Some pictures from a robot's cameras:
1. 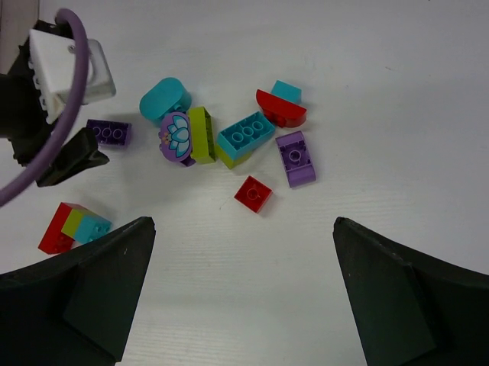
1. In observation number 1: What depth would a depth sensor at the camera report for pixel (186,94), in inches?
15.0 in
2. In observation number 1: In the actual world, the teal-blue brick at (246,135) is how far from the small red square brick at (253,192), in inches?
2.6 in
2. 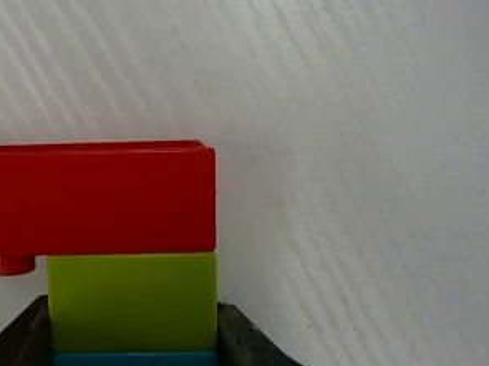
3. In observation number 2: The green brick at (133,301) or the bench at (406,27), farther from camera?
the bench
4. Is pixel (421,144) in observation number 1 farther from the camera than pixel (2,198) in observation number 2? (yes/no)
yes
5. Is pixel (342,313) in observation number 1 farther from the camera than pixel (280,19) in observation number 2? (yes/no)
yes
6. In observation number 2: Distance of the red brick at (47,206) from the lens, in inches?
4.6 in
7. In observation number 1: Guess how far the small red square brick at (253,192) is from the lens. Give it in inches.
13.6 in
